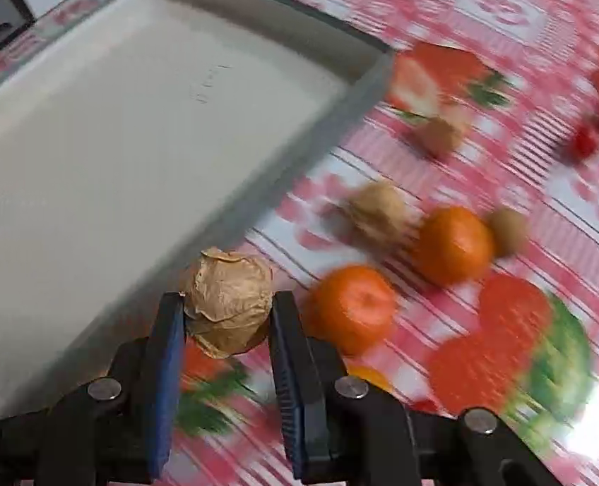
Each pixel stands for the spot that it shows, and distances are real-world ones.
The distance from pixel (125,41) to pixel (294,409) is 31.2 cm.
Of pixel (125,41) and pixel (371,203), the one nearer the lens is pixel (371,203).
The 3D distance between the papery husked fruit at (228,303) and pixel (299,17) comes to 21.8 cm.
Depth-wise, of the papery husked fruit at (228,303) and pixel (264,395), the nearer is the papery husked fruit at (228,303).
Along the camera's viewing axis, pixel (255,194) is 19.3 cm out.
